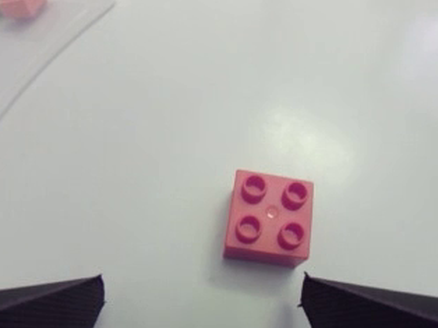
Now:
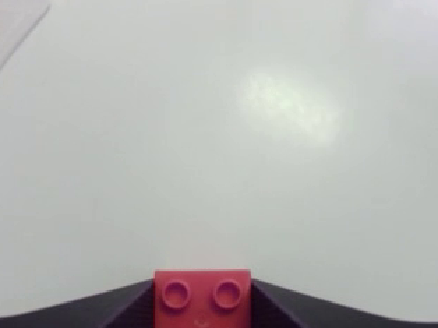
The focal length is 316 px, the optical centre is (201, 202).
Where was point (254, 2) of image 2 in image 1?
[298, 26]
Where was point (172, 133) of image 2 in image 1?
[223, 121]
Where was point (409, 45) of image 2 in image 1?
[428, 75]
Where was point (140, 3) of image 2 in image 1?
[198, 14]
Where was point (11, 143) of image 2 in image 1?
[70, 113]
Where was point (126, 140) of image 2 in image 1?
[181, 122]
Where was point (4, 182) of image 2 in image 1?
[58, 145]
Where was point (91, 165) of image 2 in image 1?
[147, 139]
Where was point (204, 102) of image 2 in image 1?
[252, 100]
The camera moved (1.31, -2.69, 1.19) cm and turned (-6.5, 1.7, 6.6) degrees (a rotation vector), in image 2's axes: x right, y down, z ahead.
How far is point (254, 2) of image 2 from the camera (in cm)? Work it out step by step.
Same point in image 1: (298, 26)
Lens distortion: too large to triangulate
Estimated depth ≈ 15.3 cm
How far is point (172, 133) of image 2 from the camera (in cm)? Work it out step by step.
Same point in image 1: (223, 121)
Lens distortion: small
Without the rotation = (223, 121) rotated by (6.5, -1.7, -6.6) degrees = (202, 80)
Shift in y = 80 - 133 = -53 px
Pixels from centre = 80 - 202 = -122 px
Depth = (focal length * move down - pixels from centre * move ahead) / shift = (316 * (-2.69) - (-122) * 1.19) / (-53) = (-850.04 - (-145.18)) / (-53) = -704.86 / (-53) = 13.3 cm
